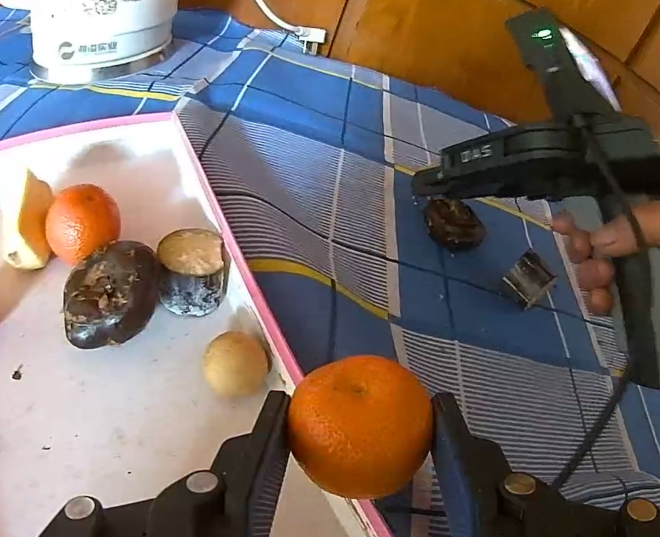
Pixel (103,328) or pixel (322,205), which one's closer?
Pixel (103,328)
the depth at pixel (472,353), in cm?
22.6 centimetres
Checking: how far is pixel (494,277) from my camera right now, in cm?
28.2 centimetres
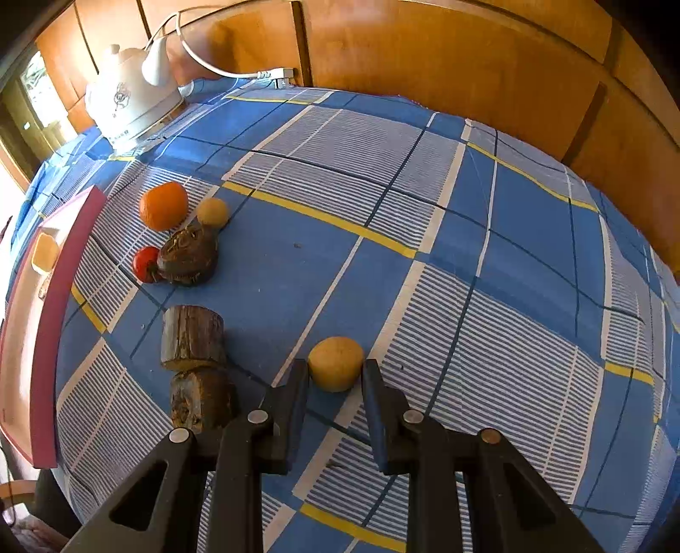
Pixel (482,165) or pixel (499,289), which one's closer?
Pixel (499,289)
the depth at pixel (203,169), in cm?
20.5 centimetres
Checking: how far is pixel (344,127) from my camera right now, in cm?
21.9 centimetres
